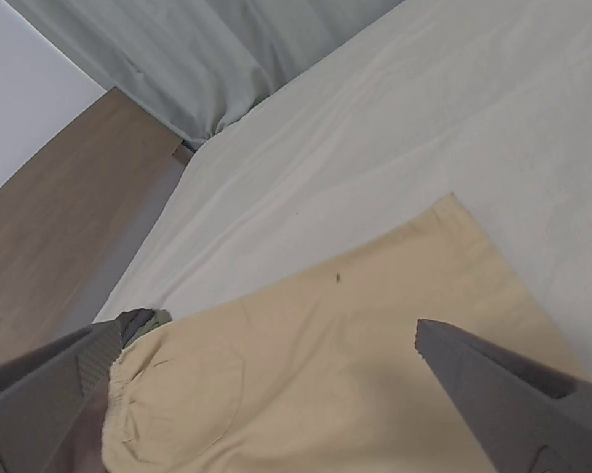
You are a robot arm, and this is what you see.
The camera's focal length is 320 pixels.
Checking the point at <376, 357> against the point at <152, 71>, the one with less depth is the point at <376, 357>.
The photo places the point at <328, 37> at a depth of 908 millimeters.
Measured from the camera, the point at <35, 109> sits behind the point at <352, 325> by 623 millimeters.
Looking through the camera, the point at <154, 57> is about 1042 millimeters away.
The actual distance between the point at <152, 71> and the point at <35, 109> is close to 499 millimeters.
